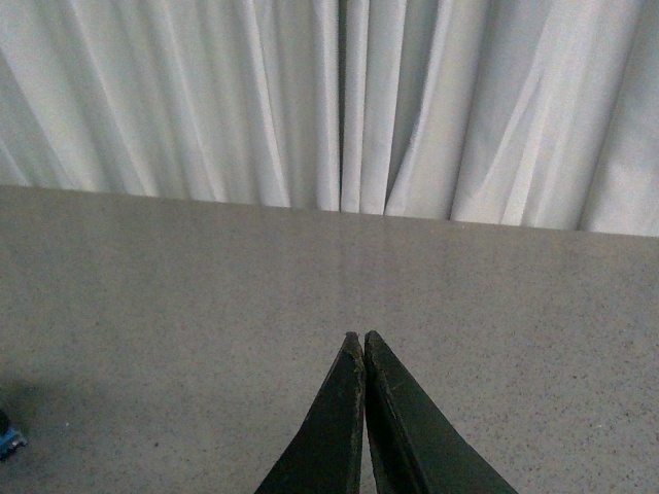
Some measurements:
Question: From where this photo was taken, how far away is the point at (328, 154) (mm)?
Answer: 615

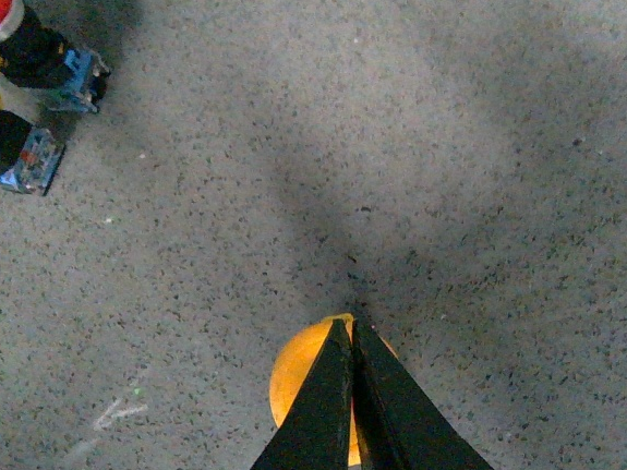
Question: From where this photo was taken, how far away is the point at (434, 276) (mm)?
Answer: 194

